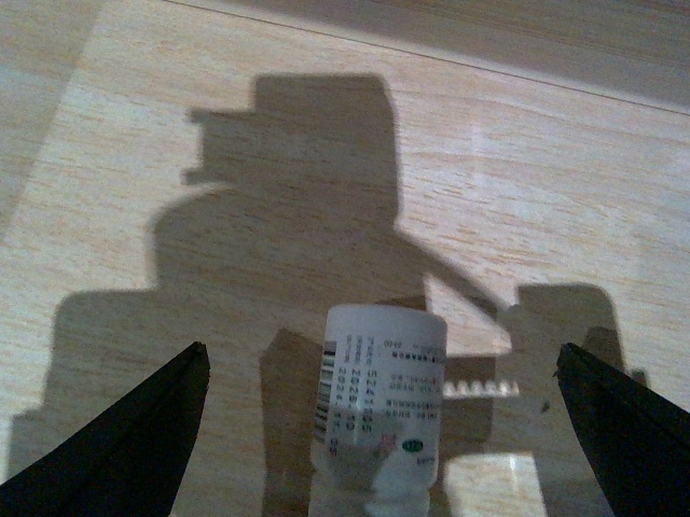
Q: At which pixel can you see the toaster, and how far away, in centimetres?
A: The camera can't see the toaster from here.
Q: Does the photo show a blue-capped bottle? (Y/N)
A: N.
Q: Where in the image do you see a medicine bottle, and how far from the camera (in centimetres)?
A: (378, 420), 9.1 centimetres
